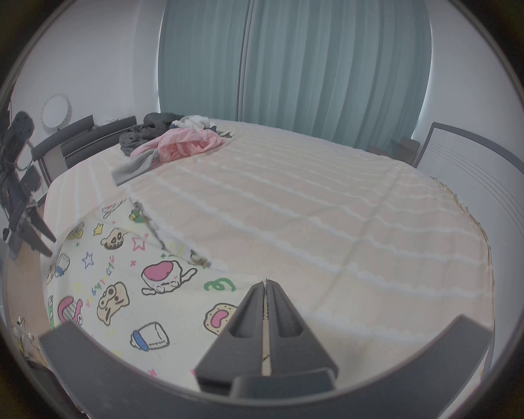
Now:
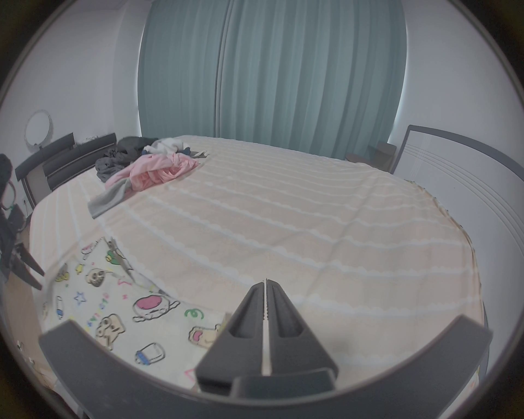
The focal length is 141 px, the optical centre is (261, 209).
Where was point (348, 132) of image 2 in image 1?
[372, 125]
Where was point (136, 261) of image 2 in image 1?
[164, 222]
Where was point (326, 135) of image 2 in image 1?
[350, 126]
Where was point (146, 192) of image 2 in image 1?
[173, 163]
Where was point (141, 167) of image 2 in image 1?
[170, 138]
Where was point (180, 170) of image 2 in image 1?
[208, 145]
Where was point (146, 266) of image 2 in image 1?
[176, 227]
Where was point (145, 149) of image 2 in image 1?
[173, 123]
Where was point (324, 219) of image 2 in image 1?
[354, 199]
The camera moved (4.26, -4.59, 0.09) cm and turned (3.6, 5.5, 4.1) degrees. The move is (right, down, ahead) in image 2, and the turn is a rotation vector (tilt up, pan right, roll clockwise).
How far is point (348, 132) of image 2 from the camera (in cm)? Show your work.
Same point in image 1: (372, 125)
Lens distortion: too large to triangulate
Estimated depth ~ 112.8 cm
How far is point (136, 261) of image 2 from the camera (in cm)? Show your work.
Same point in image 1: (164, 222)
Lens distortion: too large to triangulate
Estimated depth ~ 19.5 cm
